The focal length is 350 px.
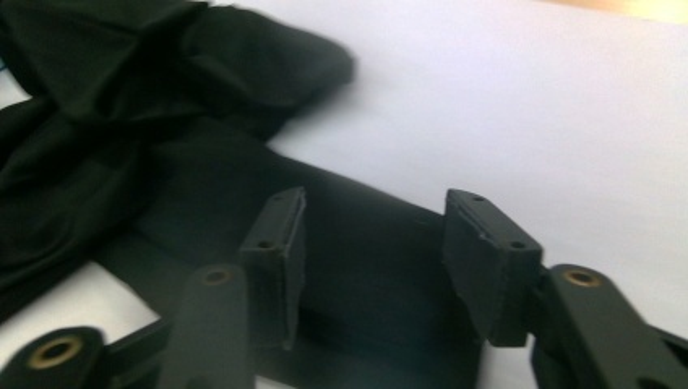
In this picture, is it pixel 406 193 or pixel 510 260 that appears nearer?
pixel 510 260

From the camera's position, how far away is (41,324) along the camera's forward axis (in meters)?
0.154

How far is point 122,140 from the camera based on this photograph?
0.657 ft

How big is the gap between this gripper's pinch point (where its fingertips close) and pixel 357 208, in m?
0.055

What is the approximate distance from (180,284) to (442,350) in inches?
4.33

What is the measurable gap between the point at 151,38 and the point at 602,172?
0.253 meters

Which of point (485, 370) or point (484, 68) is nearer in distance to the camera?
point (485, 370)

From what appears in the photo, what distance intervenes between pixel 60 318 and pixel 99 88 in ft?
0.392

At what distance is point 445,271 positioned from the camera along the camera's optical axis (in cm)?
13.4

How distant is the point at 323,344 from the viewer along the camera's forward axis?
11.8 centimetres

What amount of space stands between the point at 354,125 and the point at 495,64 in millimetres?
109

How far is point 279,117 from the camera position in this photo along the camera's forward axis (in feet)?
0.727

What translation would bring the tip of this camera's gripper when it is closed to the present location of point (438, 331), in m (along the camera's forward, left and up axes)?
(0.000, -0.022, -0.038)

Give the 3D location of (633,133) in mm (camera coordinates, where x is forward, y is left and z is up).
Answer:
(187, -155, 32)

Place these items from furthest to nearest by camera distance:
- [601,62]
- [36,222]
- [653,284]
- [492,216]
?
[601,62] → [36,222] → [653,284] → [492,216]

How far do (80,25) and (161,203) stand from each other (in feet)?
0.386

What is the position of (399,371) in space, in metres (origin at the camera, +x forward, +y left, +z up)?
(0.105, -0.017, -0.053)

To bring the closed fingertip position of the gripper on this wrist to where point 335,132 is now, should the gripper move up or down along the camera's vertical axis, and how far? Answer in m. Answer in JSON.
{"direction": "up", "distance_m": 0.044}

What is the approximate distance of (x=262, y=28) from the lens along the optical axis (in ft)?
0.748

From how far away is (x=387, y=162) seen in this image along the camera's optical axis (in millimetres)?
193

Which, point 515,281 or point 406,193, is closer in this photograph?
point 515,281

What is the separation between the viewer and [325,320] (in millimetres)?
123

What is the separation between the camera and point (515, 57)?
240 millimetres

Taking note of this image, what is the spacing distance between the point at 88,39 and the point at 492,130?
9.29 inches

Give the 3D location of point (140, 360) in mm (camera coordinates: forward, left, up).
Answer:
(60, 35, -29)

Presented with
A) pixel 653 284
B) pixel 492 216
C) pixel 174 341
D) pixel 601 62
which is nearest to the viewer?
pixel 174 341

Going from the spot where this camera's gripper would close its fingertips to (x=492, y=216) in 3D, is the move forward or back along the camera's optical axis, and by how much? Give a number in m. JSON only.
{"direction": "back", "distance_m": 0.028}
